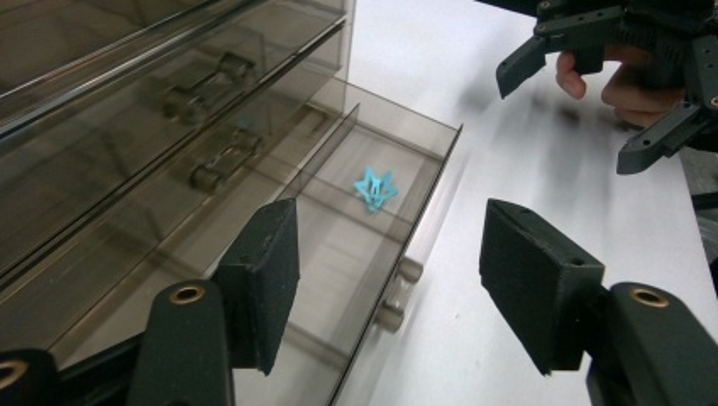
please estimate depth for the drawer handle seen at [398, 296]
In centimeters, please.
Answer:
15.9cm from the camera.
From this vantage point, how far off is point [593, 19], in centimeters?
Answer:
About 22.6cm.
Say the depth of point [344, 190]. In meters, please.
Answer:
0.216m from the camera.
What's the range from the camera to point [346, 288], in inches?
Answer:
Close to 6.9in.
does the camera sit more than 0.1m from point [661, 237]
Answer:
Yes.
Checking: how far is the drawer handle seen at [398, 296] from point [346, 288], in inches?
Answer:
1.1in
